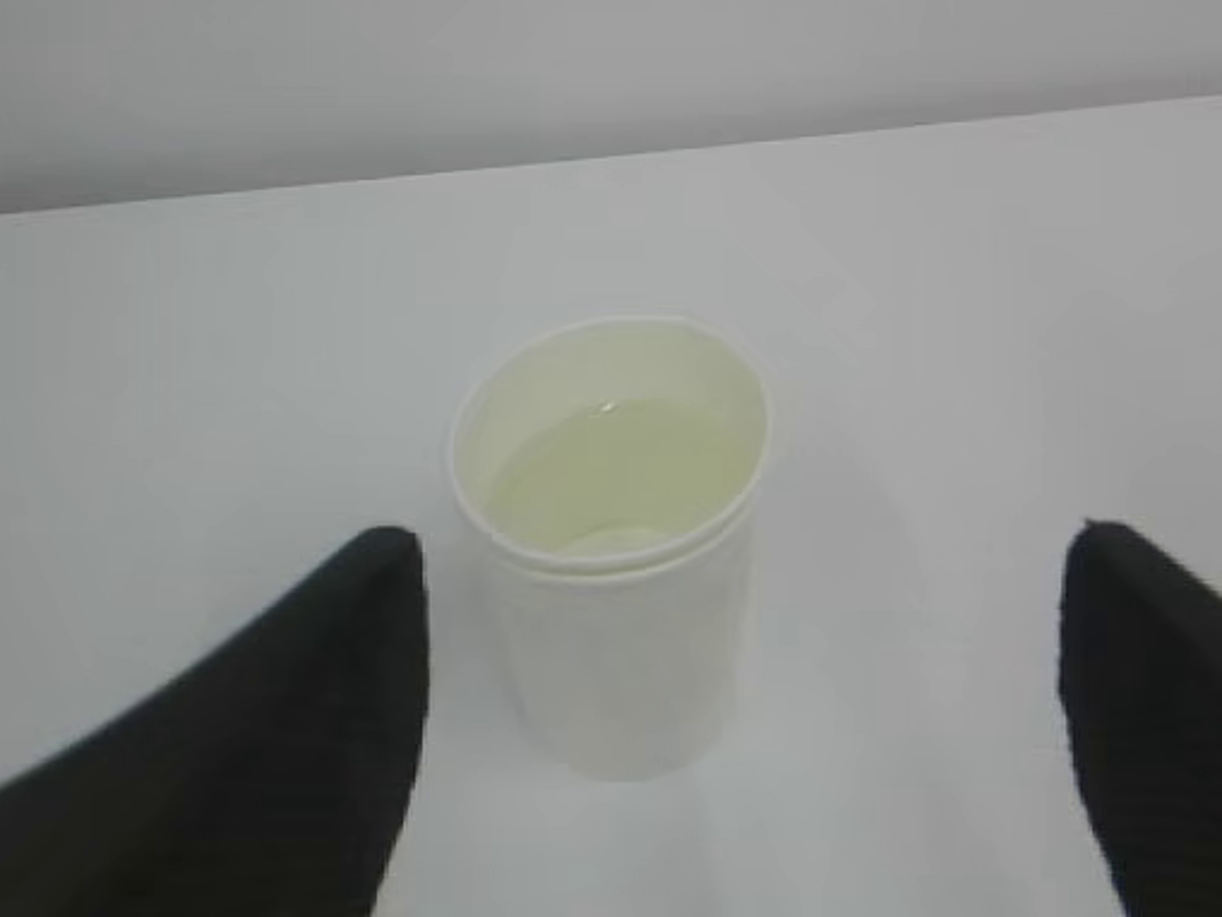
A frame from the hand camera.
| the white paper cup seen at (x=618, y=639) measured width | 6 cm. |
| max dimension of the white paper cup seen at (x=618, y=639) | 10 cm. |
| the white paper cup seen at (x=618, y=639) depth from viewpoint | 23 cm. |
